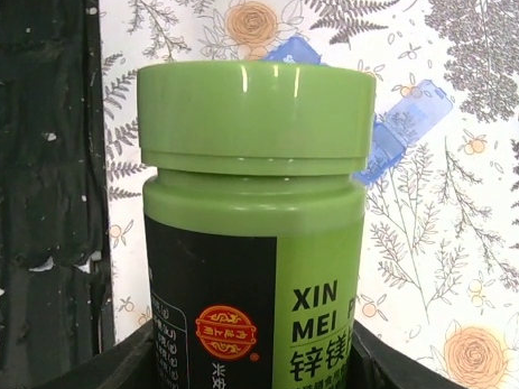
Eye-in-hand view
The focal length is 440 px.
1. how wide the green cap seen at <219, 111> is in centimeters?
1.7 cm
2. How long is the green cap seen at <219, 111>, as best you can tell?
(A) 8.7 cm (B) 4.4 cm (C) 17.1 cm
(B)
